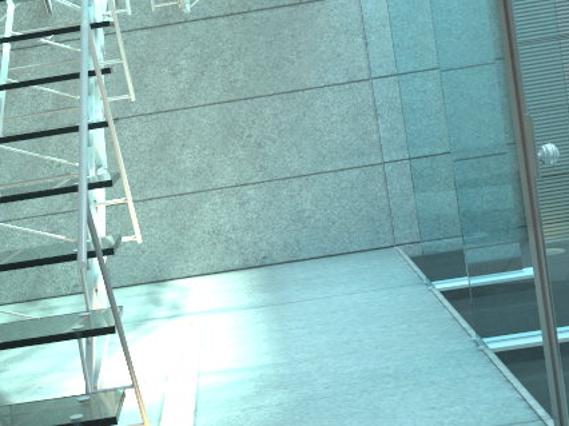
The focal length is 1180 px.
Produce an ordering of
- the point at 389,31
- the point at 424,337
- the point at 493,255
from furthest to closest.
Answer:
1. the point at 389,31
2. the point at 424,337
3. the point at 493,255

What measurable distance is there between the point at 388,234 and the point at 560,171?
3.21 meters

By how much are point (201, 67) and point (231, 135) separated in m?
0.35

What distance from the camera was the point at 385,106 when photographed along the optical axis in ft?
17.1

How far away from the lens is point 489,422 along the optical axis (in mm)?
3143

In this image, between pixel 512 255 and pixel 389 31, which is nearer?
pixel 512 255

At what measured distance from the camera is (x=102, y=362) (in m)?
3.16

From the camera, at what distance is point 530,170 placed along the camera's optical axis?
9.04 ft

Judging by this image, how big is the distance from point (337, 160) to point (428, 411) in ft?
8.21

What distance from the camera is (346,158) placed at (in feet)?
18.6

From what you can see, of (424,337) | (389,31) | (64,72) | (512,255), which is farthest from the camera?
(64,72)

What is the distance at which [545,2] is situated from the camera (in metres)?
2.41

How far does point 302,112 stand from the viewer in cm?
562

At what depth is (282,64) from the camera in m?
5.59

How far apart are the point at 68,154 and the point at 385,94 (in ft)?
5.08

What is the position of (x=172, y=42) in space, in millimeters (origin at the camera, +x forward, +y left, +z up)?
(5546, 526, 808)

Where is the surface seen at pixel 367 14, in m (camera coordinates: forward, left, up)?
(5.28, -0.37, 0.89)

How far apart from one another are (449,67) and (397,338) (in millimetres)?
1009

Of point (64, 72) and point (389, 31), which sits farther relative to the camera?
point (64, 72)

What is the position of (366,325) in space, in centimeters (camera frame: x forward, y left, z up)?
(432, -29, -40)

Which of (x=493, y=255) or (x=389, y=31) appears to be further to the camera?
(x=389, y=31)

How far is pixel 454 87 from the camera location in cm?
354

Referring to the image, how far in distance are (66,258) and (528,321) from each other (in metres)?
1.20
